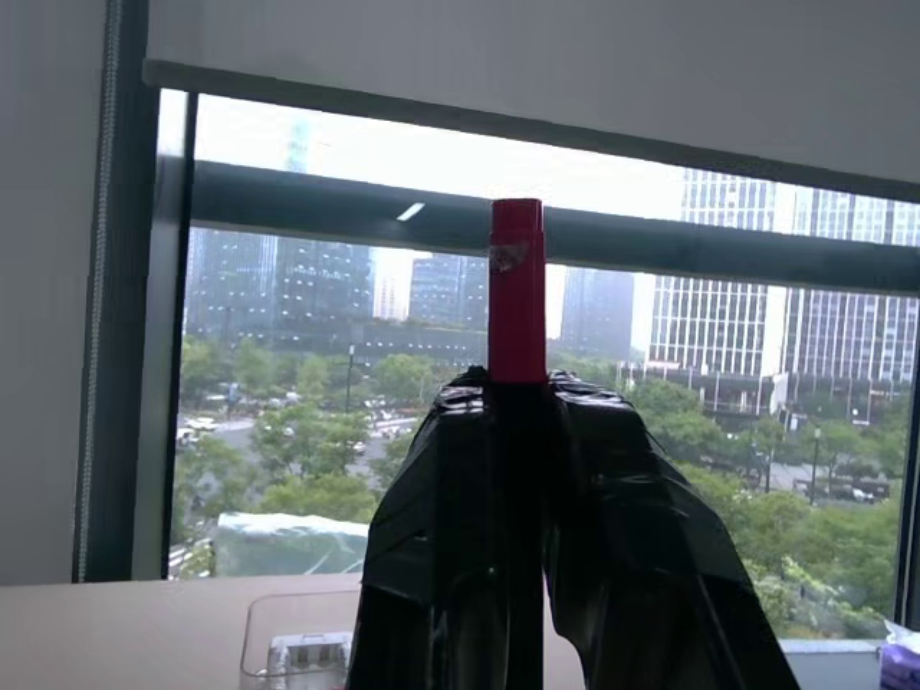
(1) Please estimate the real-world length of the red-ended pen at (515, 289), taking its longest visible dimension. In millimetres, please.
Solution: 30
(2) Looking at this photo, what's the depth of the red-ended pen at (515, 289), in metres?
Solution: 0.091
